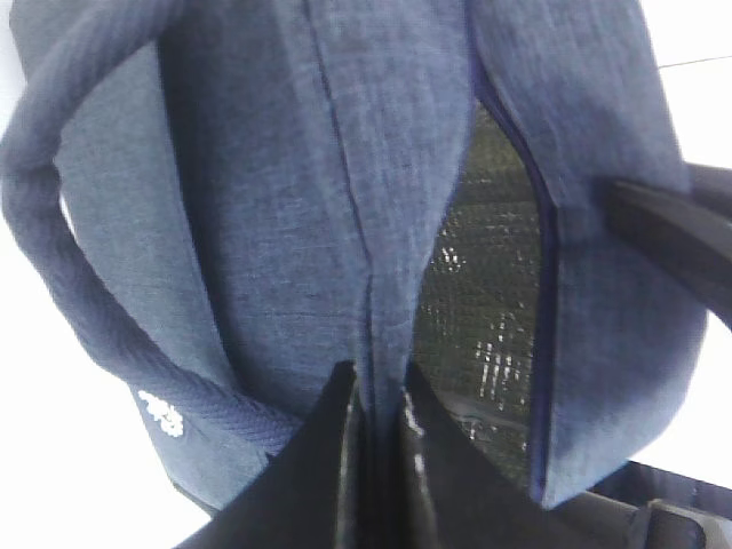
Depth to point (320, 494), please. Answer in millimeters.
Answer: Approximately 71 millimeters.
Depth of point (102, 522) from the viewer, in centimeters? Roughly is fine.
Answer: It's 25 centimeters away.
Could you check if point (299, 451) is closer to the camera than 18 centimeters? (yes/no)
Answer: yes
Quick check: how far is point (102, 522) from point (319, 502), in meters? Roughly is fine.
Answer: Roughly 0.22 meters in a straight line.
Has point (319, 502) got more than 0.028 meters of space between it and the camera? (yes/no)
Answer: yes
